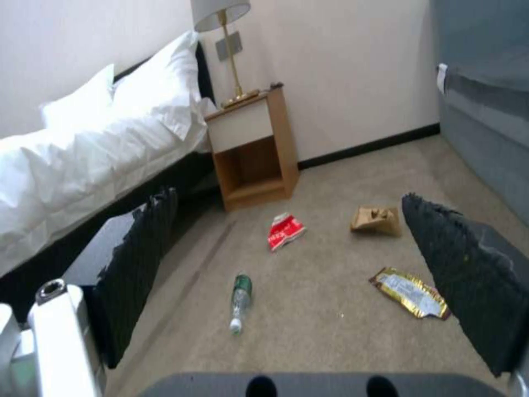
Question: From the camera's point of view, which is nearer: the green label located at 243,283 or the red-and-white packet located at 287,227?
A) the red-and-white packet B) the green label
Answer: B)

